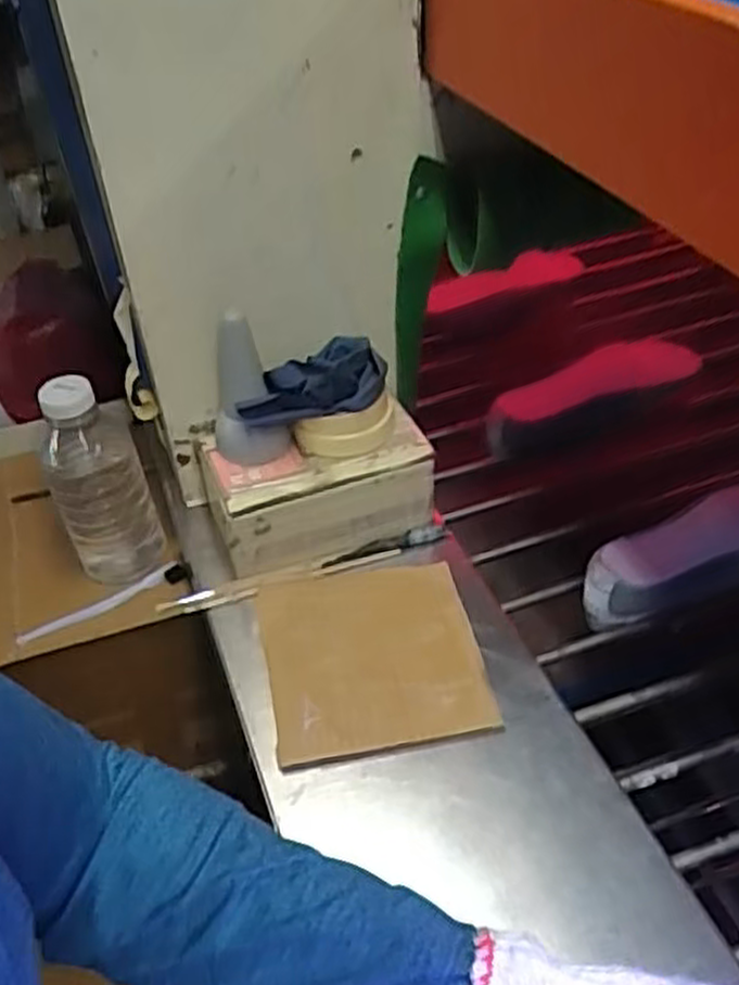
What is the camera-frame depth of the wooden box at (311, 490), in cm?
80.5
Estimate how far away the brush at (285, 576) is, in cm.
78.5
